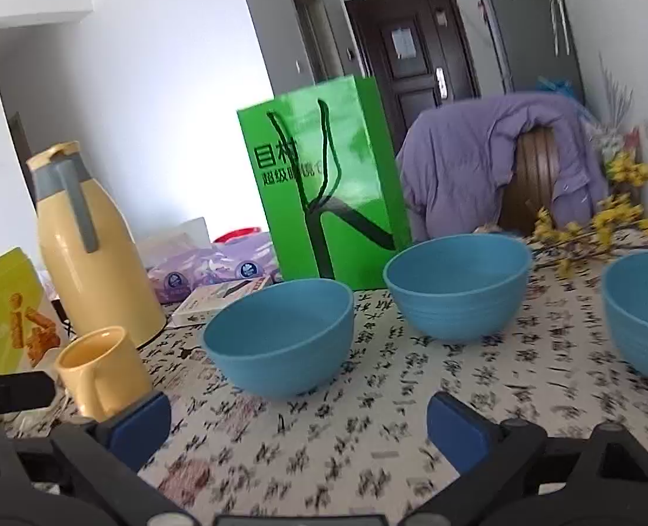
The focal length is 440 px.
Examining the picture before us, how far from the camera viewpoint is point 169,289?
26.97 inches

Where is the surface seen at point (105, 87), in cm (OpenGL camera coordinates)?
(-172.0, 143.8, -300.1)

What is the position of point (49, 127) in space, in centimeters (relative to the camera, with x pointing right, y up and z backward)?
(-254.0, 131.8, -337.9)

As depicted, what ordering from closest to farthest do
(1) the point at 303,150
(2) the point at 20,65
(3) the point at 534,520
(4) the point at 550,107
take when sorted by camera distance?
(3) the point at 534,520
(1) the point at 303,150
(4) the point at 550,107
(2) the point at 20,65

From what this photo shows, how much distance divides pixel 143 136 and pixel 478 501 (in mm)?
3466

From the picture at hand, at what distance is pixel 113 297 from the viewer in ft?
1.774

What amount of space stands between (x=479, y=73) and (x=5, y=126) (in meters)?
4.229

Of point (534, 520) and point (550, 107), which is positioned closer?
point (534, 520)

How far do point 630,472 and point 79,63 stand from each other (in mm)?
4000

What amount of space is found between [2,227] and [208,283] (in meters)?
2.333

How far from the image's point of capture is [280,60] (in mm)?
2796

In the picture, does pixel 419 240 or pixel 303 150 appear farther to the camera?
pixel 419 240

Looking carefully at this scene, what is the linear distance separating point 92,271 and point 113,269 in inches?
1.17

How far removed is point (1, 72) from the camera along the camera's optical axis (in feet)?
10.801

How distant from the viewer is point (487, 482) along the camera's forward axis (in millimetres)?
64

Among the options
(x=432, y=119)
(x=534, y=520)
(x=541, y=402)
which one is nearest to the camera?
(x=534, y=520)

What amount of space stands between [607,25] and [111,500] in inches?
92.01

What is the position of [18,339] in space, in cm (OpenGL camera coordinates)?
(-44.2, -10.4, -51.6)

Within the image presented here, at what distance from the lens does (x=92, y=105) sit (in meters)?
3.104

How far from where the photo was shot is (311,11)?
360.6 centimetres

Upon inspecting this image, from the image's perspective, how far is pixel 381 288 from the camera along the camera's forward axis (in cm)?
55.7

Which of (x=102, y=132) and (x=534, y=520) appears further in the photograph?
(x=102, y=132)

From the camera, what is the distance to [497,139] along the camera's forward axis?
1025mm
